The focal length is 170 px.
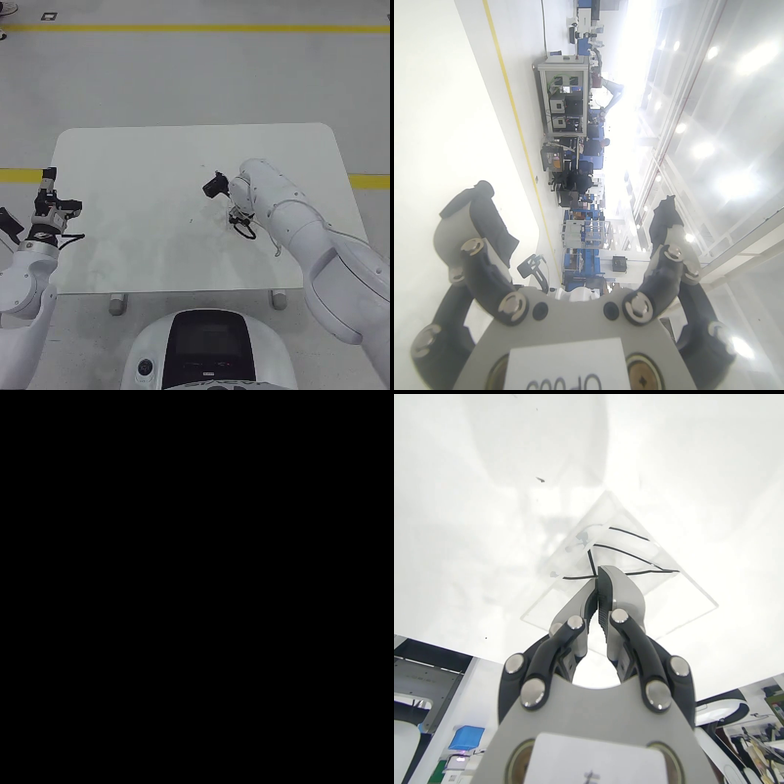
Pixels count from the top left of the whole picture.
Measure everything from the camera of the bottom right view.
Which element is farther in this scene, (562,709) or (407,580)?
(407,580)

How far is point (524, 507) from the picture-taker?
106mm

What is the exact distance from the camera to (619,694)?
6.0cm

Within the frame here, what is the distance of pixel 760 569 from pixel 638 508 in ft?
0.419

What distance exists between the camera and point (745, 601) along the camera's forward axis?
16.3cm

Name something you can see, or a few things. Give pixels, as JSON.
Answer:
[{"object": "clear plate", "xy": [680, 602]}]

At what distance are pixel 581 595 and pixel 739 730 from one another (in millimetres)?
4471

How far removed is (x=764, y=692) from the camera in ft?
6.780

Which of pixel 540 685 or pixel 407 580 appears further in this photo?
pixel 407 580

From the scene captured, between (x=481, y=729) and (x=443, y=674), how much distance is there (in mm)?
3406

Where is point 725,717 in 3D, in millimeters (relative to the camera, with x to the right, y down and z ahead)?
(1467, 1354, 1798)

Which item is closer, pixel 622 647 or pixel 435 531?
pixel 622 647

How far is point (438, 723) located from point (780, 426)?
749 millimetres

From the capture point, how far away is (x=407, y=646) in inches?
22.25

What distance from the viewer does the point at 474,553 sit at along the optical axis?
0.129 meters

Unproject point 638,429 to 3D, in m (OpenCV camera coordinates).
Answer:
(0.026, -0.084, 0.079)

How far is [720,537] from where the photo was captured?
0.386 feet

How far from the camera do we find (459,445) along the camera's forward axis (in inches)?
3.36
